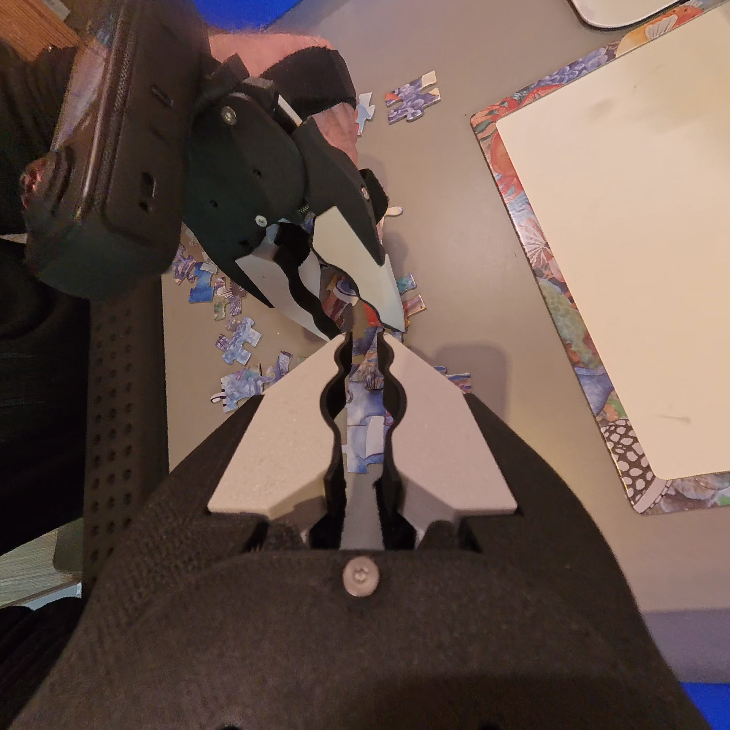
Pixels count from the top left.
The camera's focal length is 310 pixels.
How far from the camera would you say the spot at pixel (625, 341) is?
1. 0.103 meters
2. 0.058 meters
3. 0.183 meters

3.

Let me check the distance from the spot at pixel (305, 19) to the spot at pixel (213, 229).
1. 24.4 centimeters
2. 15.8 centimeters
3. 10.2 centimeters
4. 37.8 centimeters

4.

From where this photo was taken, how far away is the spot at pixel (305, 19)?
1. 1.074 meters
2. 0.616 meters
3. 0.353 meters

3.

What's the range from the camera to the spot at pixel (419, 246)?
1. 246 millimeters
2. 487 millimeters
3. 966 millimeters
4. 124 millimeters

1.

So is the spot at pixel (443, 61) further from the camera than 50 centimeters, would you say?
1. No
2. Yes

1.

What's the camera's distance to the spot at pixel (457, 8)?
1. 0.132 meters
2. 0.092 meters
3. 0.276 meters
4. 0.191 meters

3.

